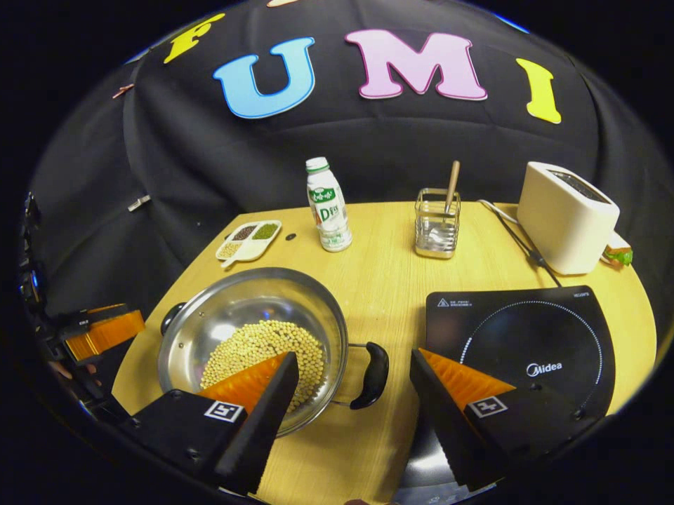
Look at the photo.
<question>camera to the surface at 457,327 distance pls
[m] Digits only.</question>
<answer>0.21</answer>
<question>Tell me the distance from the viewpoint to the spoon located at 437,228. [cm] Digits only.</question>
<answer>35</answer>
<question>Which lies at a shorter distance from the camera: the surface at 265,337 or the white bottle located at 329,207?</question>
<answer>surface at 265,337</answer>
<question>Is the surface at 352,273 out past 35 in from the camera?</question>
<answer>No</answer>
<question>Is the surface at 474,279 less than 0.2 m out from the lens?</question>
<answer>No</answer>
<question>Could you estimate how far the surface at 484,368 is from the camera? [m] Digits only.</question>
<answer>0.16</answer>
